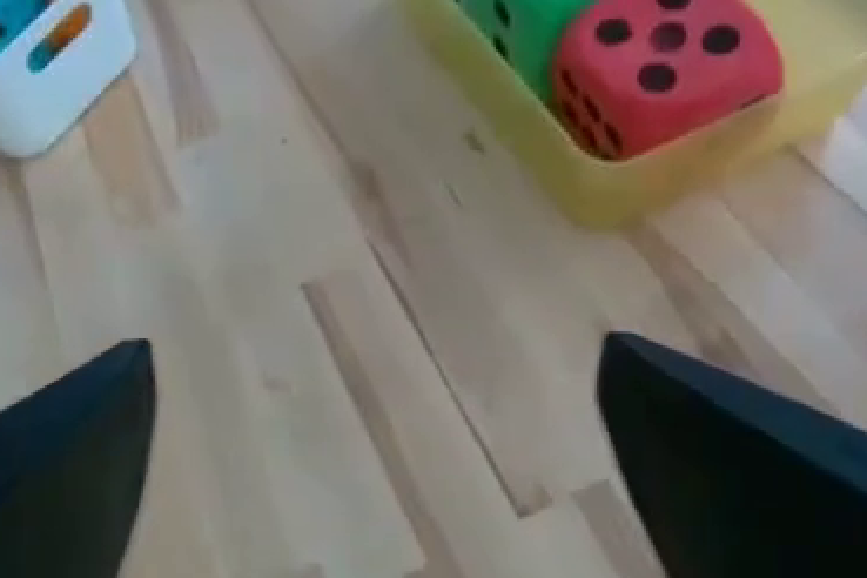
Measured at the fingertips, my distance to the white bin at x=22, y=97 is 41.2 centimetres.
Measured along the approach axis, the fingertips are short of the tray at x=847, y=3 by 32.8 centimetres.
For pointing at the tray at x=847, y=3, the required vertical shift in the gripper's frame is up.
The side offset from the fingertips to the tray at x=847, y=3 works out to 26.8 centimetres to the right.
